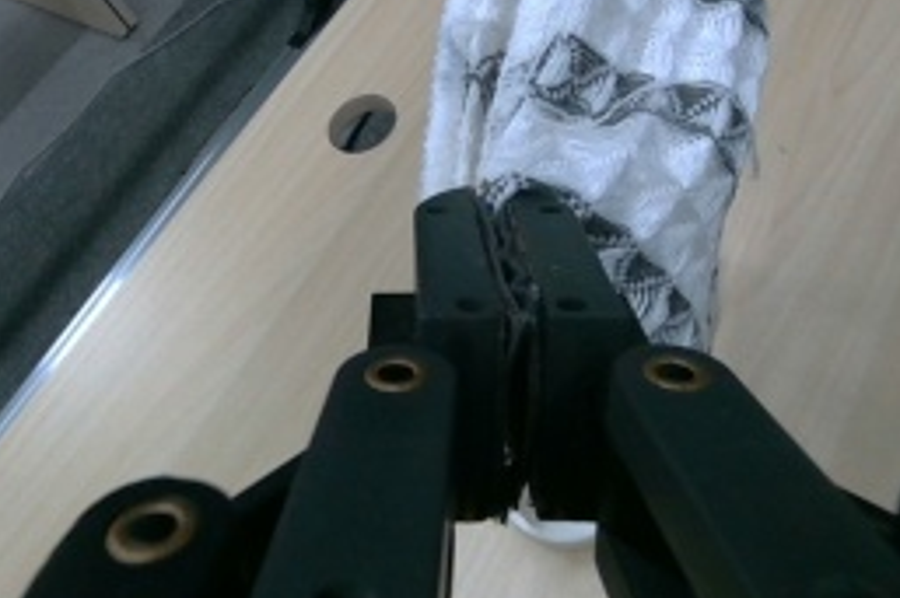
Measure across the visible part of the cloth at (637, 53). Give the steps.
True size: about 6.5 cm
Edges: (445, 21), (763, 74)
Size in pixels = sqrt((763 - 445)^2 + (74 - 21)^2) = 322 px
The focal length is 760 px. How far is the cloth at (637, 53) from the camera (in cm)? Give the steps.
Distance = focal length * true size / size in pixels = 760 * 6.5 / 322 = 15.3 cm
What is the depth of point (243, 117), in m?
1.441
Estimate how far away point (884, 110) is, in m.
0.412
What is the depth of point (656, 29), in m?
0.147
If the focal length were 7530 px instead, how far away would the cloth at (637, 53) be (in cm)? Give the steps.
Distance = focal length * true size / size in pixels = 7530 * 6.5 / 322 = 152.0 cm
